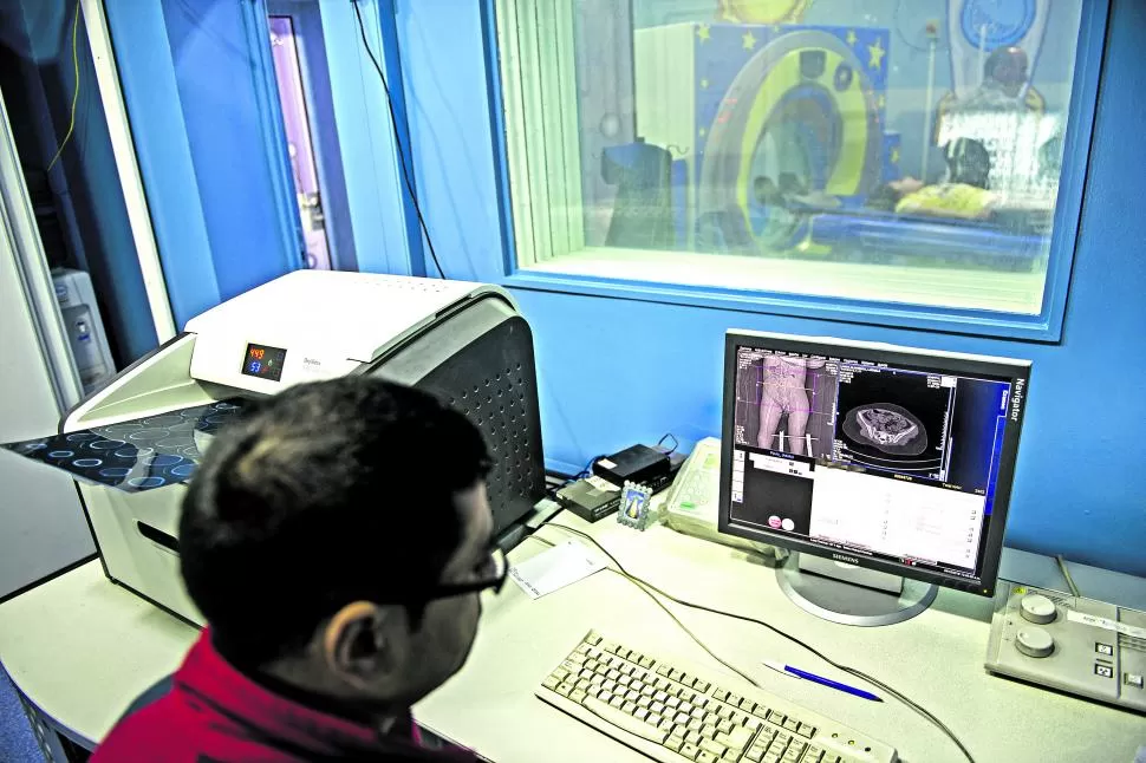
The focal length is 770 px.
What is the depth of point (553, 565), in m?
1.40
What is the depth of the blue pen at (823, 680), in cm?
111.5
